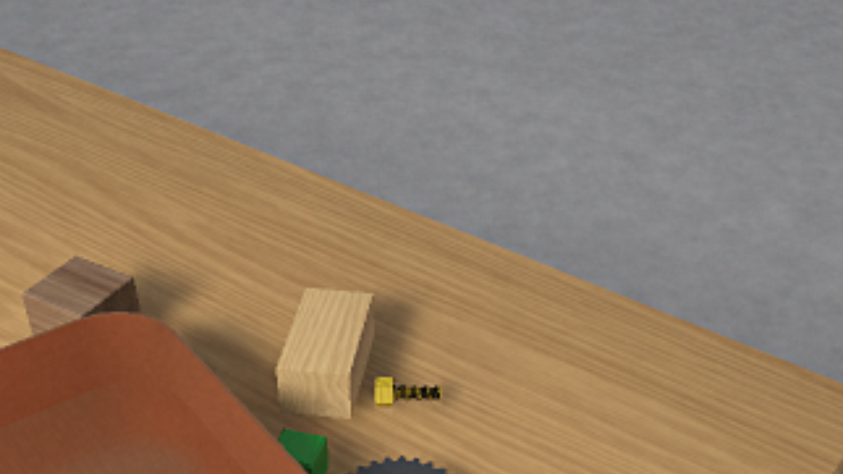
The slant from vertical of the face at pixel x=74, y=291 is 90°.
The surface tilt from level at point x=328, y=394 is 90°.
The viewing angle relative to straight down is 57°.
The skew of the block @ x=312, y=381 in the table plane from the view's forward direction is 8°.
